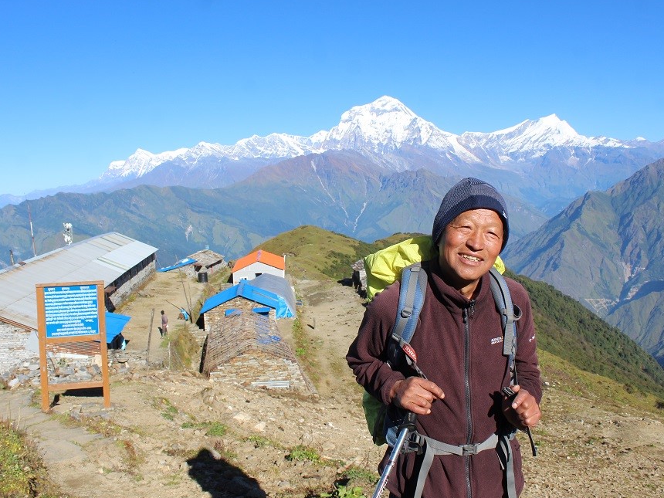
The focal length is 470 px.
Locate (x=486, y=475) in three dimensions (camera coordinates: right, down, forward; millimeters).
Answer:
(959, 1406, 2882)

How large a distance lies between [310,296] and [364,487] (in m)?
33.8

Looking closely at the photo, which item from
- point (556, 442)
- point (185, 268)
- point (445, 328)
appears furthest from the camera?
point (185, 268)

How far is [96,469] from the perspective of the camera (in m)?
7.39

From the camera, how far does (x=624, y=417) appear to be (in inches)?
576

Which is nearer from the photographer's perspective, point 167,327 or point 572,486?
point 572,486

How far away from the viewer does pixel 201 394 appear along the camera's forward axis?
12613 millimetres

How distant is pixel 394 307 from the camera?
2.73m

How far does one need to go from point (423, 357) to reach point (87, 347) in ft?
55.6

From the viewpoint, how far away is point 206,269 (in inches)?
1989

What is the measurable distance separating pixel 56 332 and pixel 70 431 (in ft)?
8.50

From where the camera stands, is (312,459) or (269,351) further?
(269,351)

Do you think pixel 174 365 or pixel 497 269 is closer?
pixel 497 269

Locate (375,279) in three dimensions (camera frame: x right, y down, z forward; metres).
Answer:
(0.30, 0.21, 3.20)

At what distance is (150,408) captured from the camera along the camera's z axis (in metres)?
10.9

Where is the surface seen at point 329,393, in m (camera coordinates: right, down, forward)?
(-0.10, 5.76, 18.60)

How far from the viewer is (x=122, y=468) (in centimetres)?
762

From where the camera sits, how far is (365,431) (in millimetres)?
12548

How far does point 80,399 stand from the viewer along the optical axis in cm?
1183

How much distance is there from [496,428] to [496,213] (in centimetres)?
136

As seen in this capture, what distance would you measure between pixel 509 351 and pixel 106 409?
9.97 metres

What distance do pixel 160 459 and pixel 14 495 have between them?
8.81ft

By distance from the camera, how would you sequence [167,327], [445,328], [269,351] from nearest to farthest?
[445,328] → [269,351] → [167,327]
